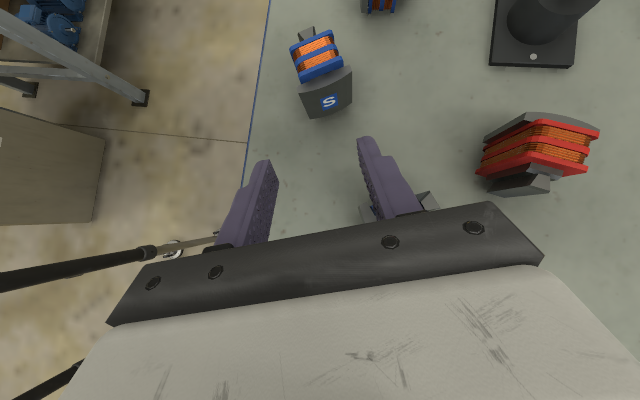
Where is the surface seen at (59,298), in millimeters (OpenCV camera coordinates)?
(-1456, 551, 1260)

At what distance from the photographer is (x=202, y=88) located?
47.74 inches

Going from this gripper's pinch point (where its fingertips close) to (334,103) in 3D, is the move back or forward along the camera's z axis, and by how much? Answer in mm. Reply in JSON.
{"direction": "forward", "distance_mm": 96}

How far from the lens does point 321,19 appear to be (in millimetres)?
290

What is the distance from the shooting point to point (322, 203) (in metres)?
0.275

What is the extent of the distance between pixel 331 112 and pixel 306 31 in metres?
0.081

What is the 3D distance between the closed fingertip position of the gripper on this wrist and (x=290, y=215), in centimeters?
14.1

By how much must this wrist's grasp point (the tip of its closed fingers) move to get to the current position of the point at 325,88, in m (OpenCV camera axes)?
(0.008, -0.080, 0.064)

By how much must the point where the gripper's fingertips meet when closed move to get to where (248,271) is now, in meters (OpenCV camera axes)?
(-0.017, 0.046, -0.087)

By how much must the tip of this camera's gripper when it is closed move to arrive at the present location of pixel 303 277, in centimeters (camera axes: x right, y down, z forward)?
(-0.1, 4.5, -9.3)

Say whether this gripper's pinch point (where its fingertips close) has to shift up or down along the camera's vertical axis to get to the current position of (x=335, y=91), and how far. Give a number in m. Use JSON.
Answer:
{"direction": "up", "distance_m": 0.083}

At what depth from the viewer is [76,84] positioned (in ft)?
4.374

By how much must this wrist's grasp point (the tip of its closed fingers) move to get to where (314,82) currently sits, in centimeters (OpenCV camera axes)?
(-0.2, -8.5, 6.2)

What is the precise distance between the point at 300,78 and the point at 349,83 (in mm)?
51

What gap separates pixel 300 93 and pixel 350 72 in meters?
0.050

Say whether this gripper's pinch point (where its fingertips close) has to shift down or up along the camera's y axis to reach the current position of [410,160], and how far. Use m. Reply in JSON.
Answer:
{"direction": "up", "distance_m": 0.021}

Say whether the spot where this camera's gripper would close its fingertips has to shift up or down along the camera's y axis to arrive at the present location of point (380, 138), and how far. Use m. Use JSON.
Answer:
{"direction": "up", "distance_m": 0.048}

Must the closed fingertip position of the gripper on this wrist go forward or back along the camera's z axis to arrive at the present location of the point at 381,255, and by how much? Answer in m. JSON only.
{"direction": "back", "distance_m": 0.094}

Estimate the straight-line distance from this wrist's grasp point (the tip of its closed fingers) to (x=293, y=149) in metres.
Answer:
0.143

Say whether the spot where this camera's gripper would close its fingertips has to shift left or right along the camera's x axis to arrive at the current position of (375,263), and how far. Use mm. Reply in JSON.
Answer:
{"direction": "right", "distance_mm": 17}
